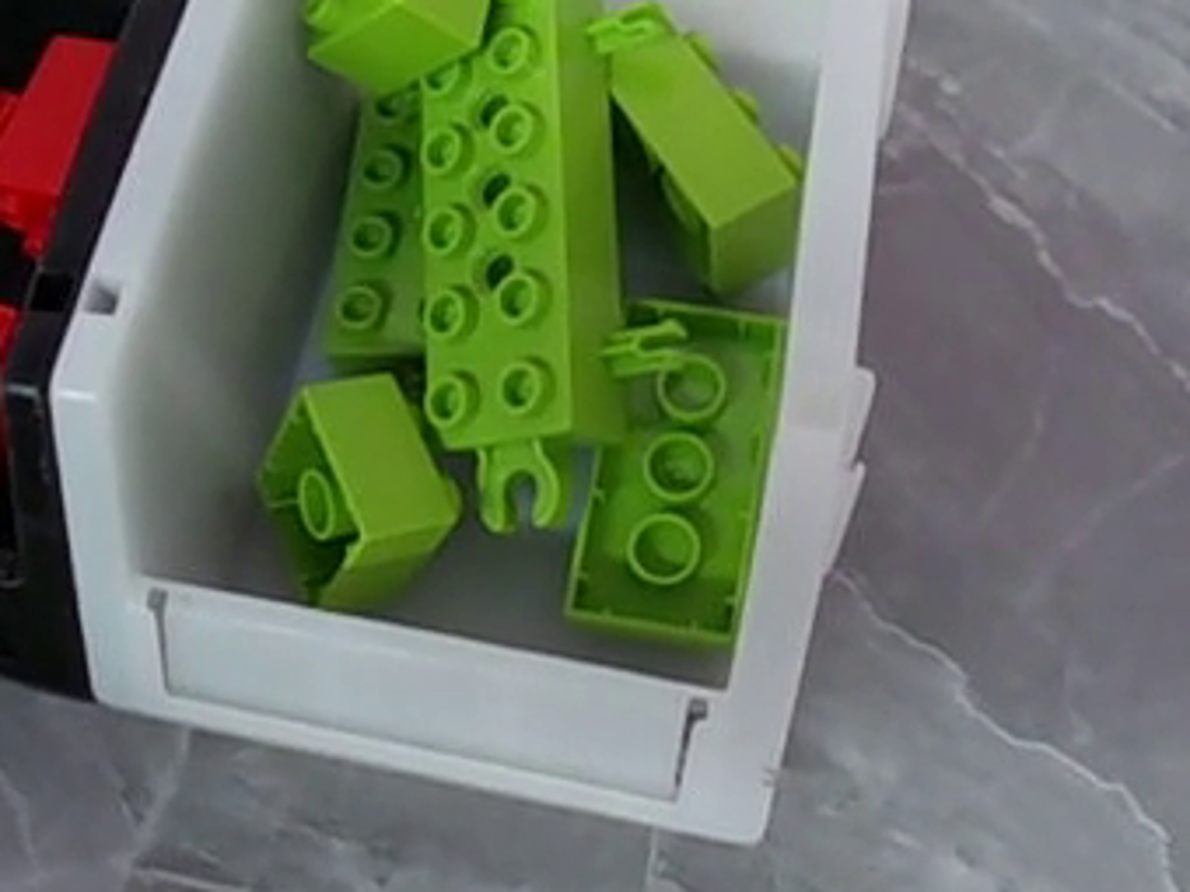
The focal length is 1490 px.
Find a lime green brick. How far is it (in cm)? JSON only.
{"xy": [677, 494], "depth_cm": 26.7}
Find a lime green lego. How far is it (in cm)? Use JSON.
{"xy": [397, 5], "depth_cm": 25.0}
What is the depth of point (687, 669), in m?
0.270
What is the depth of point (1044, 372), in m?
0.279
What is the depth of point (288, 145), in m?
0.275
